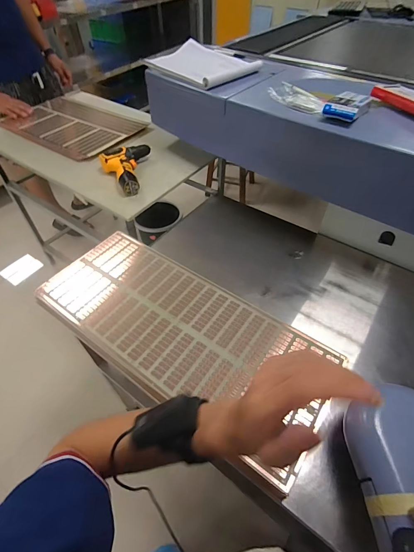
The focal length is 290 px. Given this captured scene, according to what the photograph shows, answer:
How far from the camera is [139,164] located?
93.9 cm

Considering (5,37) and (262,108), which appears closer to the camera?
(262,108)

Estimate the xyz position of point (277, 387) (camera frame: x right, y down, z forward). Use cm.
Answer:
(5.4, 8.5, 22.5)

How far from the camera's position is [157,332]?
592mm

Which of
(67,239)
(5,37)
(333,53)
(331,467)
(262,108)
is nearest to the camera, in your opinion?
(331,467)

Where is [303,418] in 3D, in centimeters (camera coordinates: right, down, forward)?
(15.7, 23.0, 47.7)

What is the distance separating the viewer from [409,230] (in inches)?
26.36

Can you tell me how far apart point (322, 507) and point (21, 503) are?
1.303ft

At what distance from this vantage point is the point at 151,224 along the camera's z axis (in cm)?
143.8

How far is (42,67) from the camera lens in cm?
128.0

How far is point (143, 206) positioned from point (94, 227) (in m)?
1.083

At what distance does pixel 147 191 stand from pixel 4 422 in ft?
6.680

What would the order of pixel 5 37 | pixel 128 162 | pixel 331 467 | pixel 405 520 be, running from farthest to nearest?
pixel 5 37
pixel 128 162
pixel 331 467
pixel 405 520

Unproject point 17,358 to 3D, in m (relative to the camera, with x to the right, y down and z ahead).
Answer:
(-1.179, 0.512, 1.831)

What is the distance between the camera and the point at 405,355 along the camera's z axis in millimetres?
577

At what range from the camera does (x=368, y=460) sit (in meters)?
0.393

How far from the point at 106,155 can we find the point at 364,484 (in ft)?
3.117

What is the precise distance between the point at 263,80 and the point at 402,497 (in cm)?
89.5

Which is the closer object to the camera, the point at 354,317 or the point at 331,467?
the point at 331,467

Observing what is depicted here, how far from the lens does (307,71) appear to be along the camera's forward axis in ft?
2.812

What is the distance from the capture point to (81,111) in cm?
152.5

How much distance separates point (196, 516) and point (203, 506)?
0.101ft

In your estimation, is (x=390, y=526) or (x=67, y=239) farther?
(x=67, y=239)
